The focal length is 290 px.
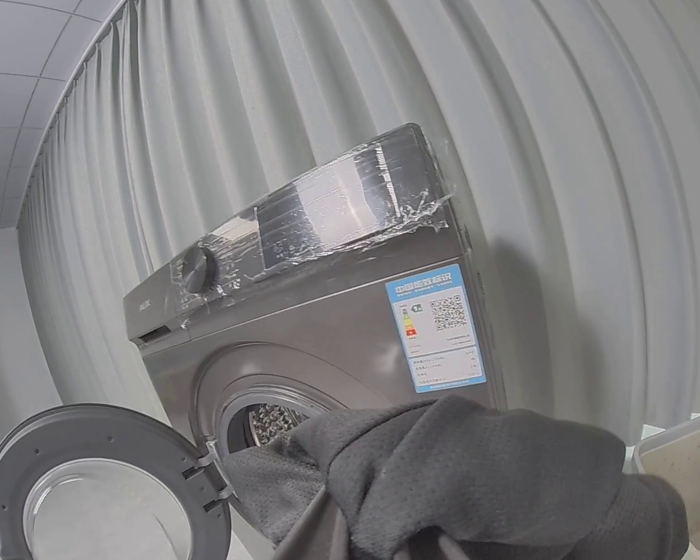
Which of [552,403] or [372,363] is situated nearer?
[372,363]

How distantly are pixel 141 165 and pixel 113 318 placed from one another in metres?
0.906

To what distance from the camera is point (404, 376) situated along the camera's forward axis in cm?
26.6

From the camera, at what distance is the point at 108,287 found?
1.414 meters

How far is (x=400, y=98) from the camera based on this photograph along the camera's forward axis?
0.716 metres

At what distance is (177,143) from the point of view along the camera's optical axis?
3.496 feet

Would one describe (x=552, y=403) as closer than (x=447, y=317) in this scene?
No

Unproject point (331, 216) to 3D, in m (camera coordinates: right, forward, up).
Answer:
(-0.017, 0.270, 0.059)

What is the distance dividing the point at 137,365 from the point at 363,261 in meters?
1.723

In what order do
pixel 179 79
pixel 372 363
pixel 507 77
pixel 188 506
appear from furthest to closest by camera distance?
pixel 179 79, pixel 507 77, pixel 188 506, pixel 372 363

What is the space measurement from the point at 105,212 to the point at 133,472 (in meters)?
1.568

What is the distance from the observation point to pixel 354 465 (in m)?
0.067

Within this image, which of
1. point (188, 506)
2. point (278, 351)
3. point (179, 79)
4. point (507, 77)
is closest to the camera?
point (278, 351)

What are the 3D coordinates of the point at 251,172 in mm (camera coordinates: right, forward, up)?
(-340, 970, 376)

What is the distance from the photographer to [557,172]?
661 millimetres

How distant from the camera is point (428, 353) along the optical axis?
253mm

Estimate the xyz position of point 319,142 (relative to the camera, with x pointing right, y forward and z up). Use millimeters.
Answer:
(-93, 868, 423)

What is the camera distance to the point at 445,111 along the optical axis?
0.756 metres

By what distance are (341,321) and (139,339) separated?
42.7 centimetres

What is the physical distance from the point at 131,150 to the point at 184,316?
1323 millimetres

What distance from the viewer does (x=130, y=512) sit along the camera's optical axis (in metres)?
0.319

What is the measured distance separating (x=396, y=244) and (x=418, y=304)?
5.5 cm
